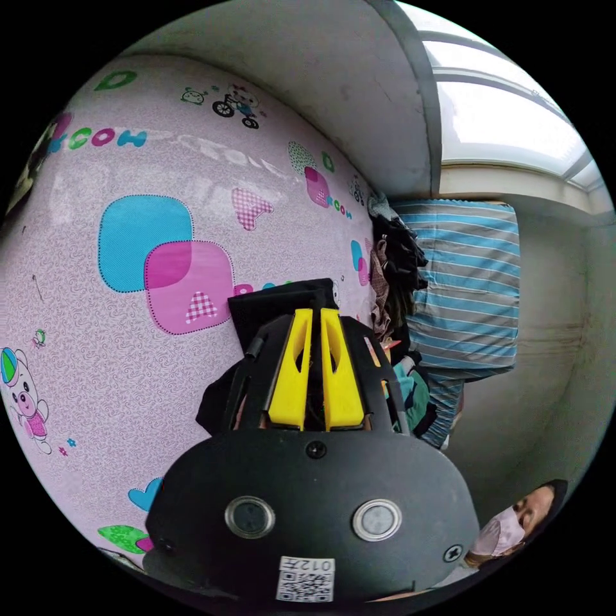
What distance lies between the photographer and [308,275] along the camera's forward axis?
40.3 centimetres

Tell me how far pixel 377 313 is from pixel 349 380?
0.720 meters

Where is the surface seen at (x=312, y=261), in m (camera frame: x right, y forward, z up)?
(0.004, 0.416, 0.123)

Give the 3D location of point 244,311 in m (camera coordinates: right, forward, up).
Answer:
(-0.094, 0.247, 0.003)

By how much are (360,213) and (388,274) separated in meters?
0.293

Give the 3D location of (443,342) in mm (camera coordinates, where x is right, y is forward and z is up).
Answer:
(838, 946, -180)

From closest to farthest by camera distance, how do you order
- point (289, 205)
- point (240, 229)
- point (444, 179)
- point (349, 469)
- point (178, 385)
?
point (349, 469) → point (178, 385) → point (240, 229) → point (289, 205) → point (444, 179)

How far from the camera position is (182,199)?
0.175 metres

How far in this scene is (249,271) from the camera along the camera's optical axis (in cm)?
27.6

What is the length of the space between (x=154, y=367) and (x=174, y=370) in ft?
0.089

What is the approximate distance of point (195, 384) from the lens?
8.00 inches

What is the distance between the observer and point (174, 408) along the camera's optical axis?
174 mm

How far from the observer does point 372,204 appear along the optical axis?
799mm

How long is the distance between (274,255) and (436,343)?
44.23 inches

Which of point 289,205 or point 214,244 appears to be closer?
point 214,244

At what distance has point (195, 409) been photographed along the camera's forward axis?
0.198 m

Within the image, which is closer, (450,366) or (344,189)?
(344,189)

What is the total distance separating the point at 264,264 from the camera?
300 mm

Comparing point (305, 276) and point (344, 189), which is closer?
point (305, 276)

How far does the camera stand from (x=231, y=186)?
23.2cm

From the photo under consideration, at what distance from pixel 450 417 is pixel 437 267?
122.0 cm

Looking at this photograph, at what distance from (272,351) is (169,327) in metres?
0.176

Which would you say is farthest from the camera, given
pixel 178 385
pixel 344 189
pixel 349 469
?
pixel 344 189
